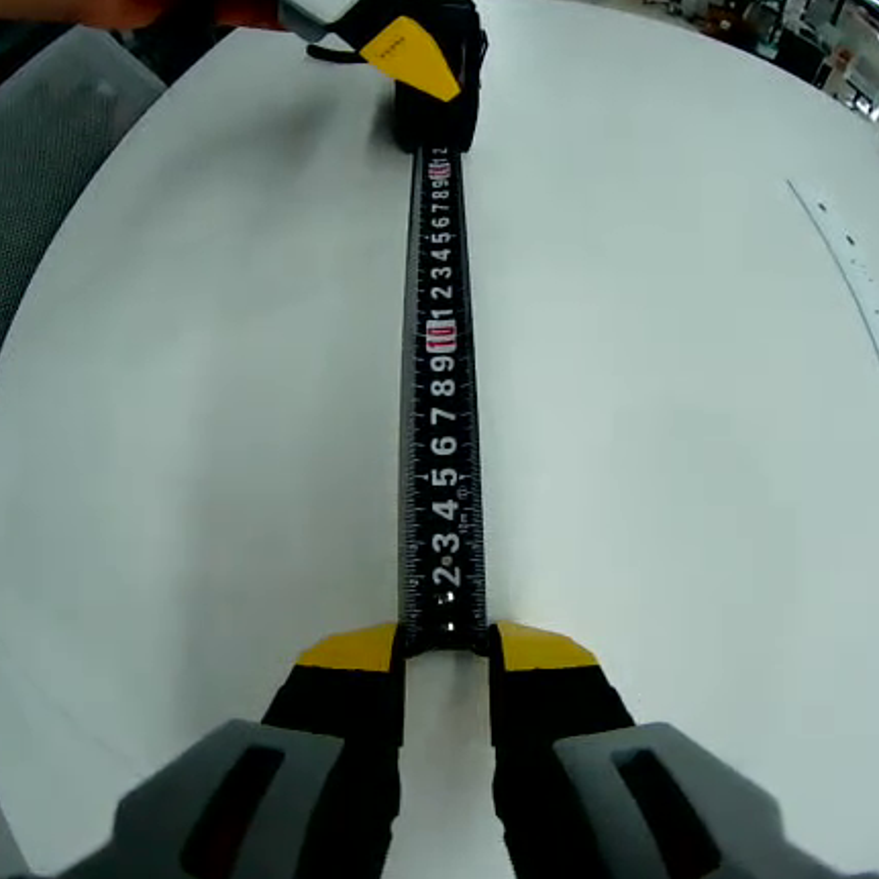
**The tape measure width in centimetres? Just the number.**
2.4

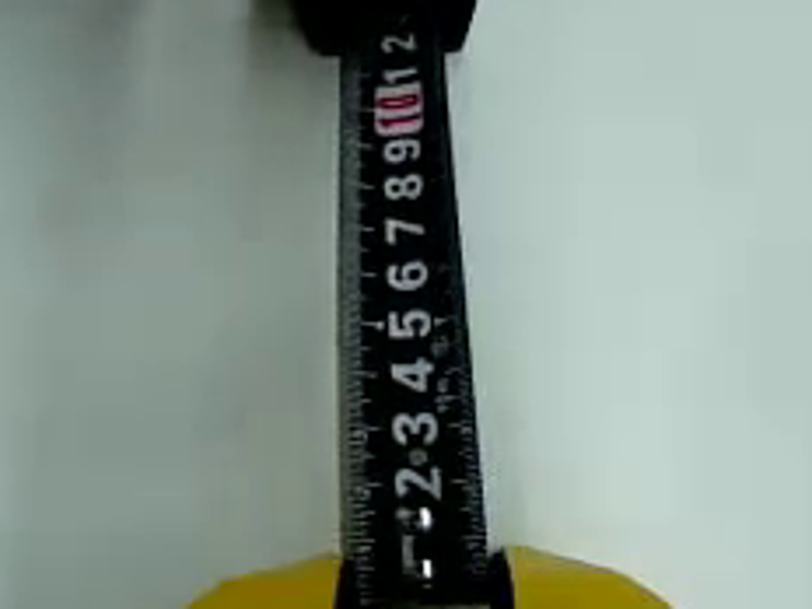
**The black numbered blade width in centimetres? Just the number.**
2.2

